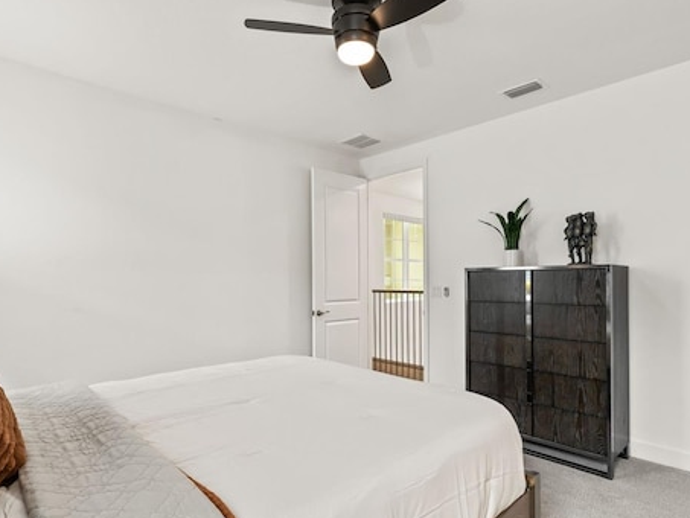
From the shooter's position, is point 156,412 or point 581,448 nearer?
point 156,412

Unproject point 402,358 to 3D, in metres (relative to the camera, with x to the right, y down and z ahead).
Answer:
(0.83, 1.44, 6.11)

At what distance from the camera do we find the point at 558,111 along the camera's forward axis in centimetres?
342

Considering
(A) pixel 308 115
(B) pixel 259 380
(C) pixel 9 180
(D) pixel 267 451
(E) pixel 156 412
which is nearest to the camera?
(D) pixel 267 451

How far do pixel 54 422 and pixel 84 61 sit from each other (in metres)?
2.33

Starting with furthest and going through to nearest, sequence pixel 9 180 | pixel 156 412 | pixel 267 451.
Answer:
pixel 9 180 → pixel 156 412 → pixel 267 451

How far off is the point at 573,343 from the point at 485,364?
27.3 inches

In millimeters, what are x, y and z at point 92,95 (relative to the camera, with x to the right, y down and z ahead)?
(-1771, -1140, 3079)

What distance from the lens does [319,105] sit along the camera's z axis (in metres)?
3.46

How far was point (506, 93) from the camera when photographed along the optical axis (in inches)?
128

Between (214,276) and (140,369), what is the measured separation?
3.01 ft

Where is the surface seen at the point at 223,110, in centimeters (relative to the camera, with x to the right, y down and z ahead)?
(-98, -119, 353)

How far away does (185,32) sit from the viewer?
2.45m

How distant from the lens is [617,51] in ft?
8.83

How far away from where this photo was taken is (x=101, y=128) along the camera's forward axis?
10.2 feet

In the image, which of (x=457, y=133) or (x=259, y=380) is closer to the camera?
(x=259, y=380)

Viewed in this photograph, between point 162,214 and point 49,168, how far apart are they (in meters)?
0.77

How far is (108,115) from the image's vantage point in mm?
3144

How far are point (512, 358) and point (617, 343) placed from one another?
679 mm

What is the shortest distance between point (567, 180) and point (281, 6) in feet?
7.92

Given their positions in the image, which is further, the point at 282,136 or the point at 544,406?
the point at 282,136

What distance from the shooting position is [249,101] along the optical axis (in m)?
3.36

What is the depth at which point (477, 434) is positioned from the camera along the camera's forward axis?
146cm
